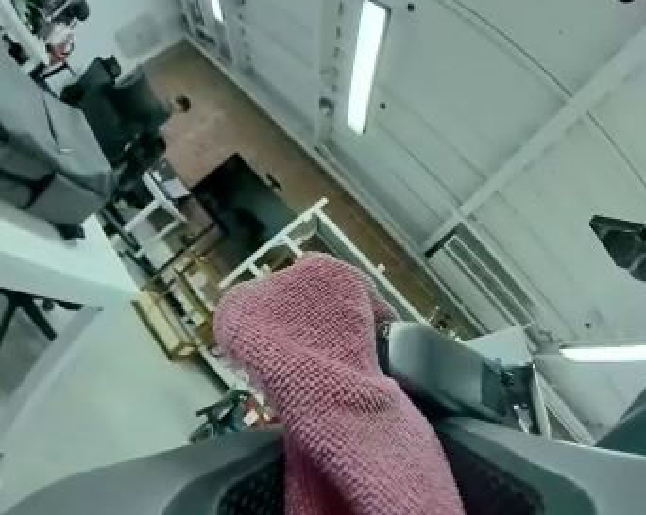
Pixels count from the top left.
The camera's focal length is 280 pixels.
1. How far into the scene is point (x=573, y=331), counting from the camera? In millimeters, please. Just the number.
2266
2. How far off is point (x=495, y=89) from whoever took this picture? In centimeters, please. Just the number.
159.7
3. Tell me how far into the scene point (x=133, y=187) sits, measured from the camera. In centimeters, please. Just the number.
307.7
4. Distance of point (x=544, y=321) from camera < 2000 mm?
No.
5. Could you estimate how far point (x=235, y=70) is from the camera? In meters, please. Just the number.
4.303
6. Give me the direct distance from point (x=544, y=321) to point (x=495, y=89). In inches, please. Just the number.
93.3
